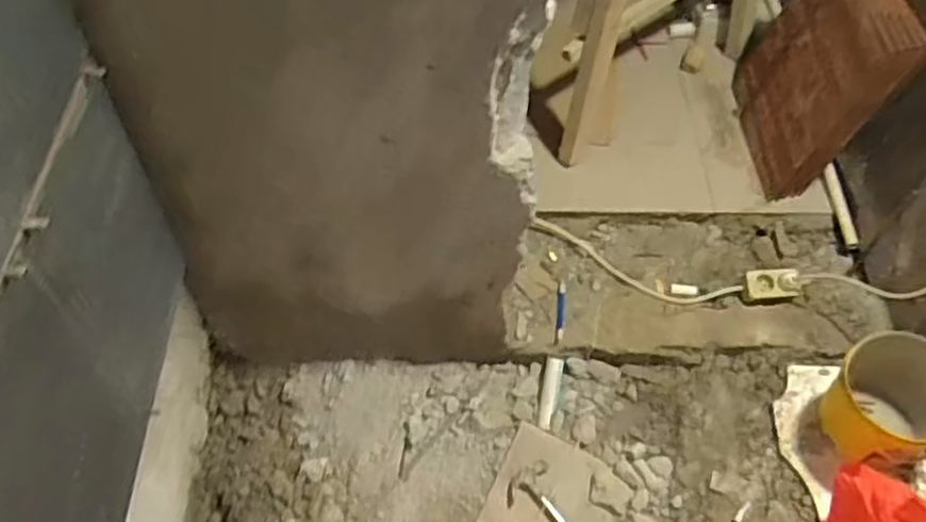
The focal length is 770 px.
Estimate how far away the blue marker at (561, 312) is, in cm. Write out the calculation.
Edge pixels: (562, 281), (559, 343)
True size across the view ≈ 12.2 cm
Apparent size = √((562 - 559)² + (343 - 281)²) = 62 px
Distance from the camera = focal length × true size / apparent size = 770 × 12.2 / 62 = 151.5 cm
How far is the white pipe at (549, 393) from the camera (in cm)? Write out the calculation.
Edge pixels: (556, 357), (543, 429)
True size across the view ≈ 13.9 cm
Apparent size = √((556 - 543)² + (429 - 357)²) = 73 px
Distance from the camera = focal length × true size / apparent size = 770 × 13.9 / 73 = 146.6 cm
